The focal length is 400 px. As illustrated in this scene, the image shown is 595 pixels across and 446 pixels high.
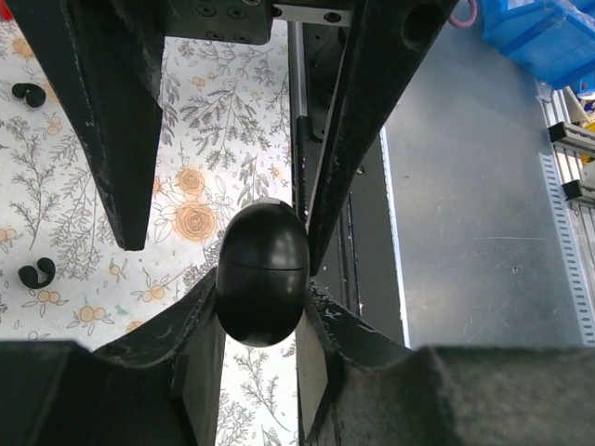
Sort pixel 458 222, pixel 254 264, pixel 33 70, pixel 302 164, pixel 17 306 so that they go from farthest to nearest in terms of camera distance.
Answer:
pixel 458 222
pixel 302 164
pixel 33 70
pixel 17 306
pixel 254 264

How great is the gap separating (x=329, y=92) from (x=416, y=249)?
8.87 inches

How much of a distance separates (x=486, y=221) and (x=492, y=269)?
0.071 m

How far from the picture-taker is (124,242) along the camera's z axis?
124 mm

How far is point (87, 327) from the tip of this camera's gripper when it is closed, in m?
0.241

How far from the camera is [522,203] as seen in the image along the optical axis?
64.7 centimetres

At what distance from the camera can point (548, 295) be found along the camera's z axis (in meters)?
0.616

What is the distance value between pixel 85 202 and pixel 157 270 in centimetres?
8.9

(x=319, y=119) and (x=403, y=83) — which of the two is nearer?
(x=403, y=83)

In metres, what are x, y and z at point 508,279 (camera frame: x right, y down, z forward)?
(0.293, 0.079, 0.580)

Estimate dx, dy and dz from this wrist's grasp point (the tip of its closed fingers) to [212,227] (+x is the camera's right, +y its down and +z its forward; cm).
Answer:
(-7.1, -1.6, 24.6)

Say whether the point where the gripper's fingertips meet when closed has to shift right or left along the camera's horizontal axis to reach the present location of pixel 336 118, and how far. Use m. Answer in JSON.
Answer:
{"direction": "right", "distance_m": 0.023}

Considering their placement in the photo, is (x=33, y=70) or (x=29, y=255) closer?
(x=29, y=255)

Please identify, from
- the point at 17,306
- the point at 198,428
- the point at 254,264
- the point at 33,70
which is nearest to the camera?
the point at 198,428

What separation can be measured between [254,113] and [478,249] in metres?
0.356

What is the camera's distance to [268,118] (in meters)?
0.466

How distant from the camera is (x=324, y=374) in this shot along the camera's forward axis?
6.7 centimetres

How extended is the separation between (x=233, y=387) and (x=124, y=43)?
0.324 m

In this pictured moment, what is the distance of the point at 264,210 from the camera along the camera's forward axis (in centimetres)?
10.5

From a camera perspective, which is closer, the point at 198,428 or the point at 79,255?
the point at 198,428

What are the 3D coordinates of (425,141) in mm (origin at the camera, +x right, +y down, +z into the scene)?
(179, -115, 581)

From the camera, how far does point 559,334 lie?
0.600 metres

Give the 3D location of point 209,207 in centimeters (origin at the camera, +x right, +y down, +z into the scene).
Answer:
(-8.9, -1.5, 39.9)

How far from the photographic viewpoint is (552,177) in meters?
0.710

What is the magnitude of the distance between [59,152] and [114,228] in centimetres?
28.2

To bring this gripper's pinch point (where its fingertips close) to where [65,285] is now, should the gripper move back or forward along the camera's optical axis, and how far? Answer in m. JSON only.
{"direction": "forward", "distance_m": 0.169}

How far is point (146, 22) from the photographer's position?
0.121 metres
